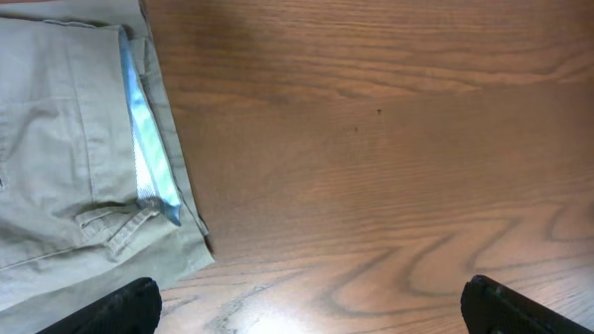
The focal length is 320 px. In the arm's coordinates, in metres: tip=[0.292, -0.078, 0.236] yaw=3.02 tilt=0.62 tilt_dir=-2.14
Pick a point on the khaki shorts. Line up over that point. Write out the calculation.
Khaki shorts: at (62, 149)
Where the gripper would land: (239, 234)
Error right in the image: about -0.148 m
Error up in the image: about 0.073 m
Image right, in the arm's axes = (cos(yaw), sin(yaw)) = (cos(3.02), sin(3.02)) = (-0.993, 0.121)
Image up, in the arm's axes = (-sin(yaw), cos(yaw)) = (-0.121, -0.993)
Move = error right * image right + error up * image up = -0.148 * (-0.993, 0.121) + 0.073 * (-0.121, -0.993) = (0.138, -0.090) m
Goal = tip + move = (0.292, -0.078) + (0.138, -0.090) = (0.430, -0.168) m
Length of the move = sqrt(0.138^2 + (-0.090)^2) = 0.165 m
Lined up already (within 0.02 m)? 0.165 >= 0.02, so no
